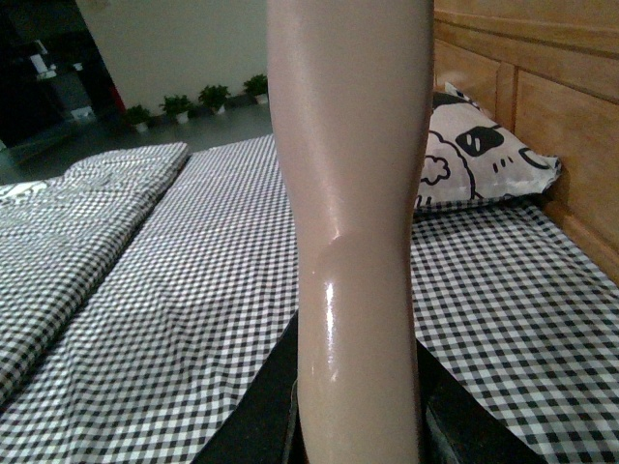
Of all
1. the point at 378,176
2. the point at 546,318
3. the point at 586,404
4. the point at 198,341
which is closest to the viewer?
the point at 378,176

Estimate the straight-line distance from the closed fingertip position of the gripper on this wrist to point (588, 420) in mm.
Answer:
496

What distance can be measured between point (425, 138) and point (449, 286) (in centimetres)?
61.0

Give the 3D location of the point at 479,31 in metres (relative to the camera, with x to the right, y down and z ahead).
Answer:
(0.409, -0.495, 0.920)

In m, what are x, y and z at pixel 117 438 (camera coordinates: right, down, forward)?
(-0.277, 0.291, 0.549)

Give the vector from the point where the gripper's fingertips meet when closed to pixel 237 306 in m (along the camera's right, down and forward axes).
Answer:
(-0.147, 0.114, 0.644)

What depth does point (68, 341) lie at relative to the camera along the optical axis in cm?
74.5

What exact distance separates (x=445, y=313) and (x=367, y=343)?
58.0 centimetres

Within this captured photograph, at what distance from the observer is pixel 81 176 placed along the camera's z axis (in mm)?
1455

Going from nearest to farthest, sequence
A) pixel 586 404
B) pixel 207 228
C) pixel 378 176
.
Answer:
pixel 378 176 < pixel 586 404 < pixel 207 228

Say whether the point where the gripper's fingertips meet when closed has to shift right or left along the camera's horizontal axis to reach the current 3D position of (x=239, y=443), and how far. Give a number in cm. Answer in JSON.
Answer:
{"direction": "left", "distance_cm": 2.0}

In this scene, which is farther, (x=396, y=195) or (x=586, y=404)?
(x=586, y=404)

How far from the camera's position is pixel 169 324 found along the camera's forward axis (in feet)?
2.408

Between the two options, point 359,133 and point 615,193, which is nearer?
point 359,133

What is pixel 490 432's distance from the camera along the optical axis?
0.063m

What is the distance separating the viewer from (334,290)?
74 mm

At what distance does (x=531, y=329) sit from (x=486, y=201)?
1.008 ft

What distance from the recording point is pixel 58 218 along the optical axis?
3.679ft

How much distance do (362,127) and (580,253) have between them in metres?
0.730

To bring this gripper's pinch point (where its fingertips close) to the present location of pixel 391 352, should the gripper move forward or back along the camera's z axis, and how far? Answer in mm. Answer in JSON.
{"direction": "back", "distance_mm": 31}

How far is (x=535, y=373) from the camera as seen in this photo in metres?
0.496

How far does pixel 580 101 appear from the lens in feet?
1.993

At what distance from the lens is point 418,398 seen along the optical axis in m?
0.069

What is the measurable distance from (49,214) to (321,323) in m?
1.362

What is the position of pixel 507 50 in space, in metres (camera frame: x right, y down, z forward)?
(0.417, -0.393, 0.805)

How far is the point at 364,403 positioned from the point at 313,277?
0.025 m
